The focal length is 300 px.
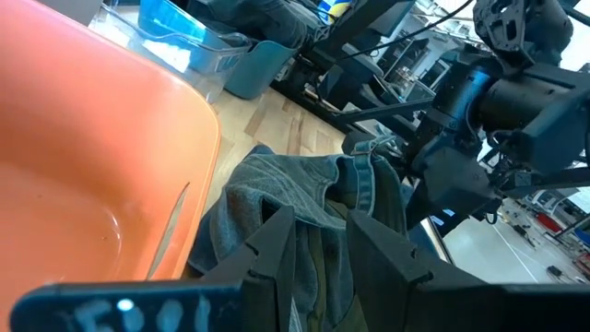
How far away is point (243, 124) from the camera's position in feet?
1.53

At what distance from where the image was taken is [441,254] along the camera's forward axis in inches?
20.03

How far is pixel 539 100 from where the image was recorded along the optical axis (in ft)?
0.73

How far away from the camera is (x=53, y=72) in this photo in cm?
18.5

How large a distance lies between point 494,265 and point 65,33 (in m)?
3.29

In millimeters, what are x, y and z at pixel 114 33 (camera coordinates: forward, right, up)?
(320, -198, 146)

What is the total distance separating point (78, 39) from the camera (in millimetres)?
179

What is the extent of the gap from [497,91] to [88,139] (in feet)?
1.07

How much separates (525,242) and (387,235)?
4.69 meters

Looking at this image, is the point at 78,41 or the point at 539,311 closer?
the point at 539,311

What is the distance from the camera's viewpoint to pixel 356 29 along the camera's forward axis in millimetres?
577

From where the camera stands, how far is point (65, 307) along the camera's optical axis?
0.117 feet

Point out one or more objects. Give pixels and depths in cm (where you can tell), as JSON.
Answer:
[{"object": "grey-green hat", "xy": [287, 185]}, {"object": "orange bin", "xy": [84, 166], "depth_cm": 21.8}]

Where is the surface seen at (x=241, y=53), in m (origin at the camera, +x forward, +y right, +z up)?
(0.413, -0.078, 0.159)

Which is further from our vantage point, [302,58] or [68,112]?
[302,58]

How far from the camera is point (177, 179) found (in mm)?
195

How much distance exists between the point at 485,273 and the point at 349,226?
292.5 cm
